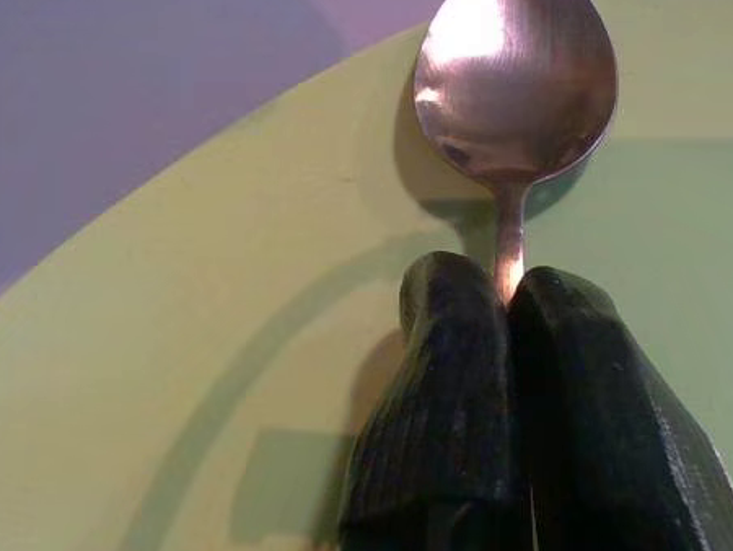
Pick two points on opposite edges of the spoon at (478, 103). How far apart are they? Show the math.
Real size ≈ 3.6 cm
Endpoints: (416, 68), (579, 161)
Size in pixels = √((579 − 416)² + (161 − 68)²) = 188 px
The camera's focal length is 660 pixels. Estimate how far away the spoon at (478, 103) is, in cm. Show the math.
Distance from the camera = focal length × real size / size in pixels = 660 × 3.6 / 188 = 12.6 cm
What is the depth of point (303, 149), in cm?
12.0
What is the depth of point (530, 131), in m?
0.122
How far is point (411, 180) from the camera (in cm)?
12.0
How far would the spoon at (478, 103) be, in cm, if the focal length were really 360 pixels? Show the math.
Distance from the camera = focal length × real size / size in pixels = 360 × 3.6 / 188 = 6.9 cm
